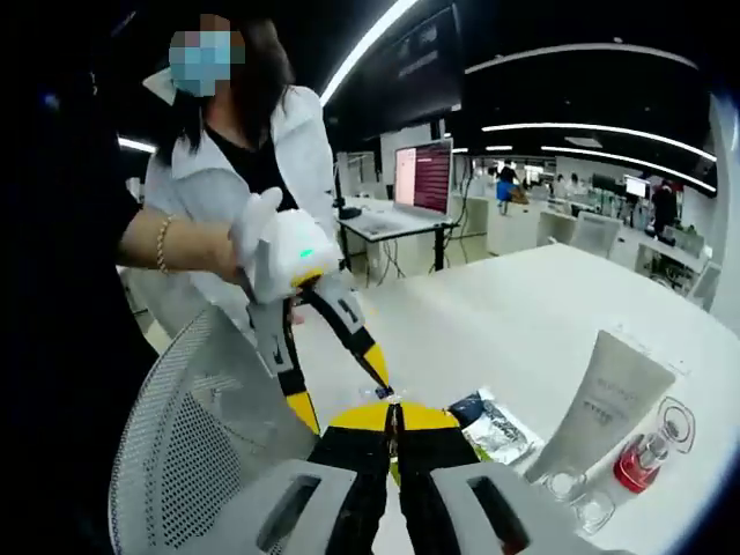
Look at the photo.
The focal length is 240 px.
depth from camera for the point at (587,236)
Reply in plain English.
1.27 m from the camera.
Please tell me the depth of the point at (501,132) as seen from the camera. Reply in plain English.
It's 3.87 m away.
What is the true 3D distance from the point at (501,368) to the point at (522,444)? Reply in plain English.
Around 0.14 m.
